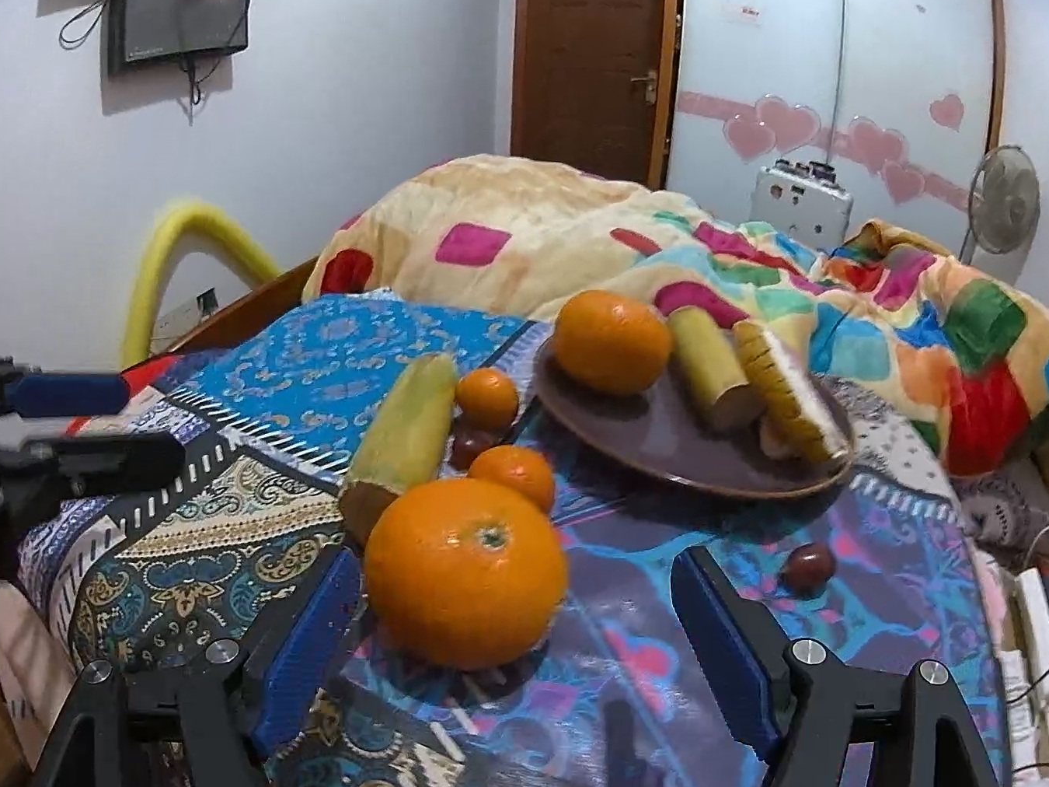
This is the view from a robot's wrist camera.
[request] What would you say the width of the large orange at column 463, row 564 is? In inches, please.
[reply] 2.3 in.
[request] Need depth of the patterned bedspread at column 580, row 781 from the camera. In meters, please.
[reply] 0.110 m.
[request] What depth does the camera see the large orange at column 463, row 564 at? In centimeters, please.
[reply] 12.5 cm.
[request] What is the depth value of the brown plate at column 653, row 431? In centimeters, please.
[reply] 24.7 cm.
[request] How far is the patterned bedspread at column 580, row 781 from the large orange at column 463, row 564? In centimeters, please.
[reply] 7.4 cm.
